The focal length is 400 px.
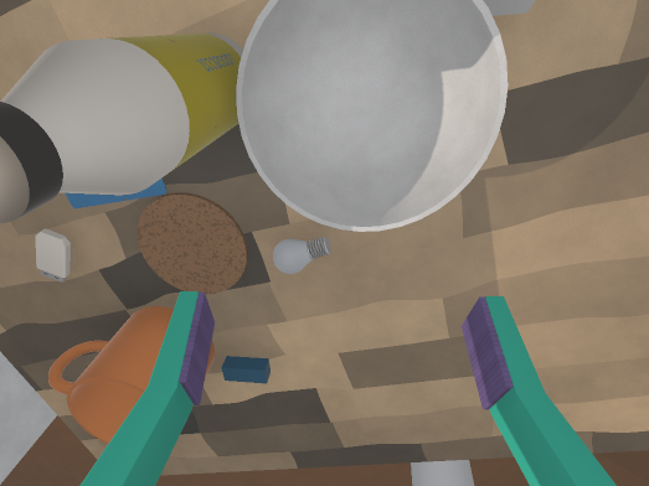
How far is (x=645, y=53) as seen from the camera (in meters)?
0.22

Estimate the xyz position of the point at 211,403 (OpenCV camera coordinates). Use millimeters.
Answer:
(-120, 171, 407)

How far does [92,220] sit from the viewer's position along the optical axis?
316mm

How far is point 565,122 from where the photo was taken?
244 millimetres

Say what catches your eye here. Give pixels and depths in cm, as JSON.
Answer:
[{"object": "bowl", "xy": [371, 92], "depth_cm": 24.4}, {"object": "bulb", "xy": [299, 253], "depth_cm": 28.3}, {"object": "mug", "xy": [116, 365], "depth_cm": 28.8}, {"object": "block", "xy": [246, 370], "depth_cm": 35.5}, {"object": "coaster", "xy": [192, 243], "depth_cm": 31.0}, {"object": "plug", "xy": [52, 254], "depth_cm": 32.6}]

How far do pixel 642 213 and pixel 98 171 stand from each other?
0.31 meters

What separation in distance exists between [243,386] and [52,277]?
20.2 centimetres

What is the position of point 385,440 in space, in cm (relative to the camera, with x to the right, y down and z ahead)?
(6.2, 20.4, 40.1)

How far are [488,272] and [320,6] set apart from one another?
0.681ft

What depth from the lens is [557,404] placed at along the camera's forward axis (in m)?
0.35

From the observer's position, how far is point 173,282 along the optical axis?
1.086 feet

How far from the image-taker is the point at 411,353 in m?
0.34

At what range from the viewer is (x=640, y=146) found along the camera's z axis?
246mm

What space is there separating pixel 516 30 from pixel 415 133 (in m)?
0.07

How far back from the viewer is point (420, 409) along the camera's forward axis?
1.226 ft
